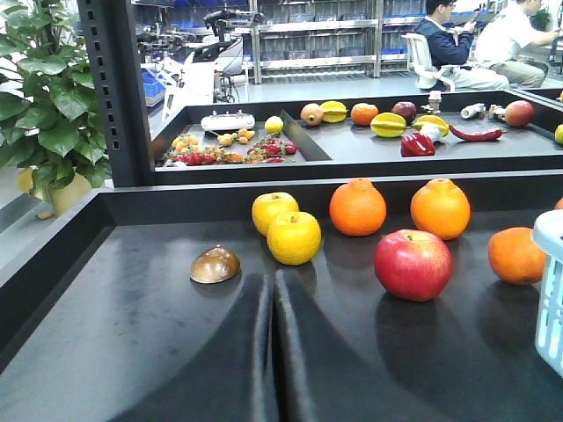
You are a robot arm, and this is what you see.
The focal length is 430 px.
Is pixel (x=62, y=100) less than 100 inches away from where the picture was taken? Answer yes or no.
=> yes
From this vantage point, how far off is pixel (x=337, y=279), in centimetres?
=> It's roughly 63.1 centimetres from the lens.
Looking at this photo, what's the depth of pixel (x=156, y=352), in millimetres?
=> 491 millimetres, roughly.
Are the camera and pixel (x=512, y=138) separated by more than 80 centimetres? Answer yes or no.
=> yes
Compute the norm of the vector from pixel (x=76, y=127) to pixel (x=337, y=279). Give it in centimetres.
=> About 187.6 centimetres.
